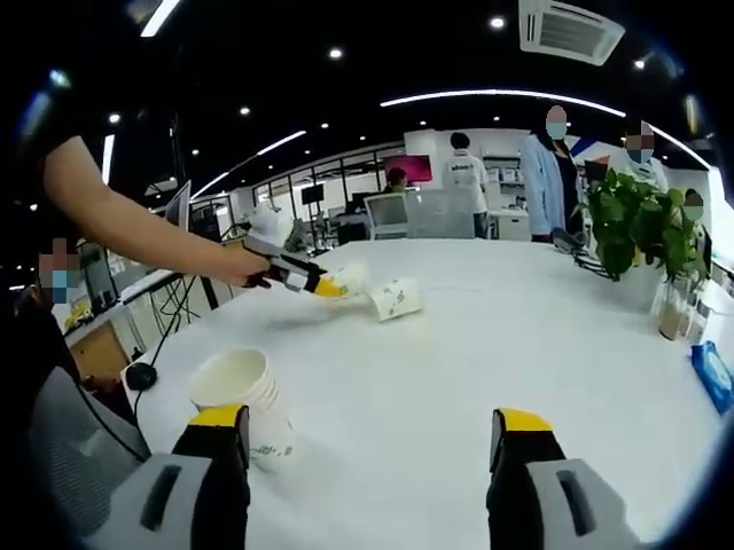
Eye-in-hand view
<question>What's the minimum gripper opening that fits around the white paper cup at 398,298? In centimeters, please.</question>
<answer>8.0 cm.</answer>
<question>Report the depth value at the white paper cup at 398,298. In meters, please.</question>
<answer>0.409 m.</answer>
